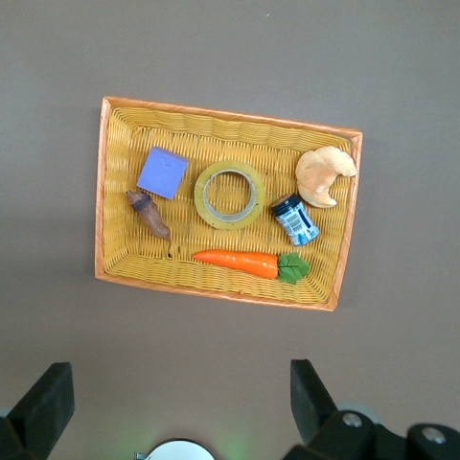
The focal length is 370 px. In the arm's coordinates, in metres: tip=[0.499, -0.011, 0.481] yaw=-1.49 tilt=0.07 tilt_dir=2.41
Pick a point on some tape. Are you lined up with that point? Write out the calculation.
Tape: at (248, 215)
Spot straight below the gripper: (210, 225)
Error right in the picture ≈ 0.059 m
Error up in the picture ≈ 0.015 m
Picture right, in the arm's axes = (cos(yaw), sin(yaw)) = (cos(-1.49), sin(-1.49)) = (0.081, -0.997)
Picture up, in the arm's axes = (-sin(yaw), cos(yaw)) = (0.997, 0.081)
Move = error right · picture right + error up · picture up = 0.059 · (0.081, -0.997) + 0.015 · (0.997, 0.081) = (0.020, -0.058) m
Target = tip + move = (0.499, -0.011) + (0.020, -0.058) = (0.519, -0.069) m
Length of the move = √(0.020² + (-0.058)²) = 0.061 m
Lined up (within 0.02 m)? 0.061 ≥ 0.02, so no
